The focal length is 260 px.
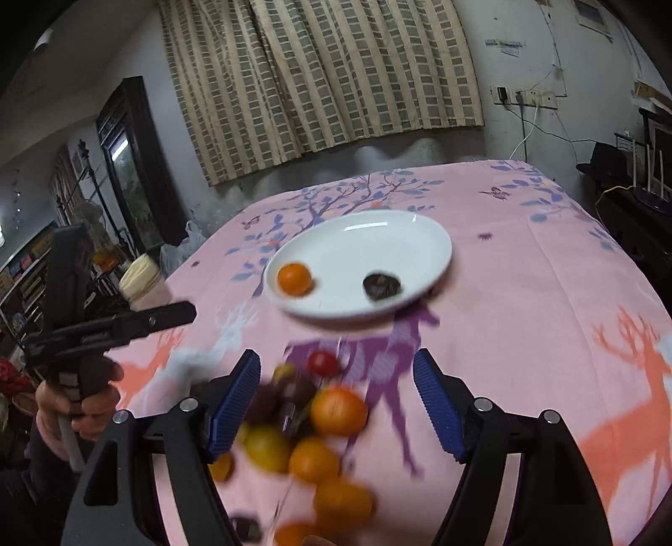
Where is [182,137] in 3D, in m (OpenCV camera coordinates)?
(-0.951, -0.915, 1.181)

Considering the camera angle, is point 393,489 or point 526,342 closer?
point 393,489

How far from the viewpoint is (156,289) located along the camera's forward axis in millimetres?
367

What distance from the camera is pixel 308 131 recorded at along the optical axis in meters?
0.91

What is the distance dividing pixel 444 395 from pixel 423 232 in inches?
12.53

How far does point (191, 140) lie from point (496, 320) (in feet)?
5.16

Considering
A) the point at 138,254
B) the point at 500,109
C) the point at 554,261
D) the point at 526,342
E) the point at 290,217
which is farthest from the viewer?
the point at 138,254

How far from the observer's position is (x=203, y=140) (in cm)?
112.4

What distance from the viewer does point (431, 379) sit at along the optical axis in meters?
0.10

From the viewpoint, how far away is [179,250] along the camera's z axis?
1210 millimetres

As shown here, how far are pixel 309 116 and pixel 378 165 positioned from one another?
1.271ft

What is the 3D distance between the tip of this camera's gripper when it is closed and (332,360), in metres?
0.10

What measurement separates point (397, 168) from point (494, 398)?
43.75 inches

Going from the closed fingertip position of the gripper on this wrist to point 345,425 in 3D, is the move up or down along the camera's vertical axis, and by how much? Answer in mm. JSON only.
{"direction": "down", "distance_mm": 63}

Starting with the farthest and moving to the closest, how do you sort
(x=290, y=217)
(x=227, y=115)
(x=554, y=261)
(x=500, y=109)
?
(x=227, y=115) > (x=500, y=109) > (x=290, y=217) > (x=554, y=261)

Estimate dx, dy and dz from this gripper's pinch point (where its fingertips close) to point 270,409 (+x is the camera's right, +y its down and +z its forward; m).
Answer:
(-0.051, 0.056, 0.045)

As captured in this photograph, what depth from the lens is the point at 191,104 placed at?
0.99 metres

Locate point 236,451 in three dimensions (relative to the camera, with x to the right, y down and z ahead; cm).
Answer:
(-9.0, 14.7, 18.4)

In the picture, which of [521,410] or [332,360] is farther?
[332,360]

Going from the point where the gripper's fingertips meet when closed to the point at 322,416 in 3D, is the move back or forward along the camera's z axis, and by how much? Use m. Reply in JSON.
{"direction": "forward", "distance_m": 0.042}

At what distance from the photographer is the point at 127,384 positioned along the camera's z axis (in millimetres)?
290

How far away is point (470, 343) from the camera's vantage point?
0.696ft

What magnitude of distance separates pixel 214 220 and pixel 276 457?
1.31m

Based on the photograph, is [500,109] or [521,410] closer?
[521,410]

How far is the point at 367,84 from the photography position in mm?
791

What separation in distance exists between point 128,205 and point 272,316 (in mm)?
1889

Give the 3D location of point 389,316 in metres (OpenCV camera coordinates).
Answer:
(0.056, 0.032, 0.271)
